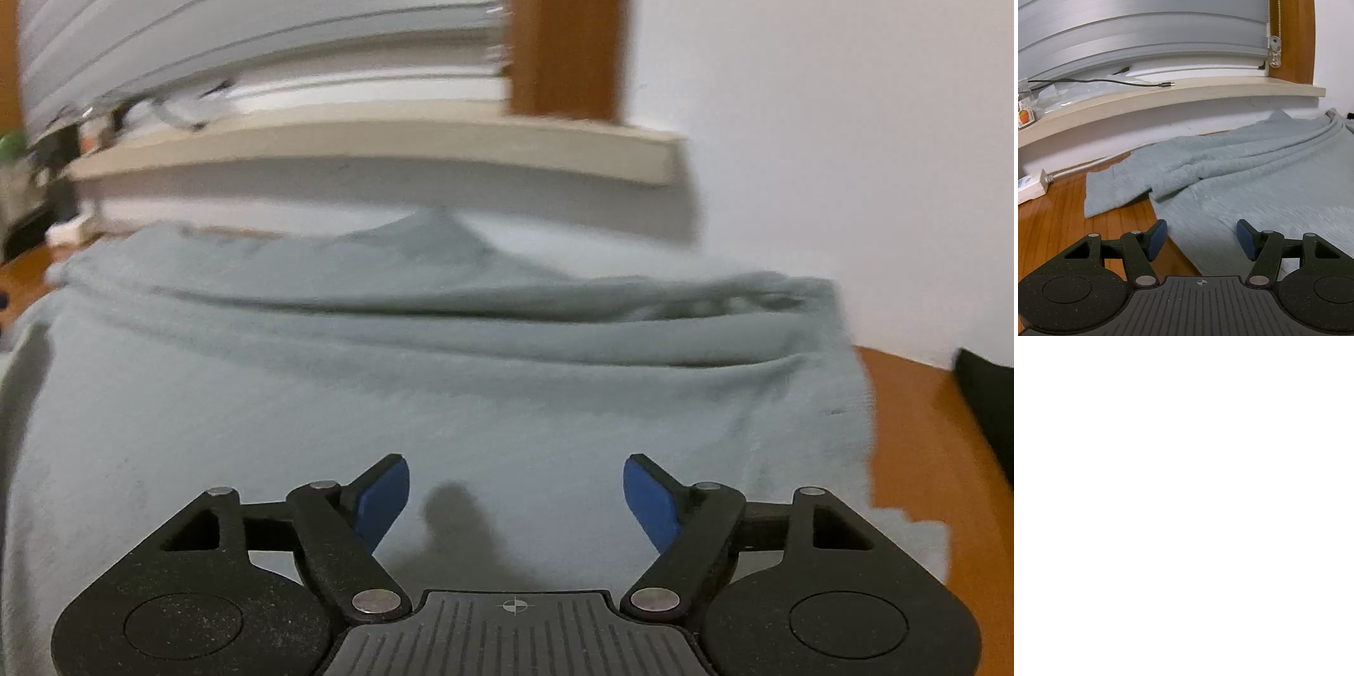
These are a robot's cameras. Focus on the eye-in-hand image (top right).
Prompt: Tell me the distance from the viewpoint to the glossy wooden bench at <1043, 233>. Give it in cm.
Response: I'd say 19.8 centimetres.

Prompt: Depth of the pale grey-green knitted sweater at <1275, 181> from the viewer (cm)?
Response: Close to 24.2 centimetres.

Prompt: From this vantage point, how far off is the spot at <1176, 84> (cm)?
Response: 34.6 centimetres.

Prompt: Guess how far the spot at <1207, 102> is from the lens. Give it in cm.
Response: It's about 38.1 centimetres away.

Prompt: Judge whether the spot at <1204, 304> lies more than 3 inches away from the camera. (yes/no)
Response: no

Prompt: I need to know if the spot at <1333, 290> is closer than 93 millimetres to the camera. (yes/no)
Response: yes

